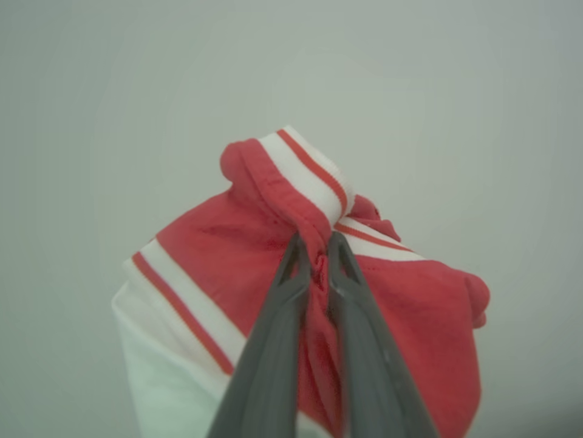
Measured in 3D, the distance from the spot at (267, 31) to the spot at (10, 421) is 0.782 m.
The camera sees the spot at (526, 325) at a depth of 0.475 m.
The spot at (355, 104) and the spot at (32, 195) sit about 0.506 m from each other.
From where the picture was taken, the spot at (10, 421) is about 0.489 m away.
Relative to the camera, the spot at (139, 181) sits at a depth of 0.446 m.
The estimated depth of the spot at (267, 31) from the camera is 0.425 m.
The segment joining the spot at (139, 181) and the spot at (118, 175) has a length of 0.032 m.
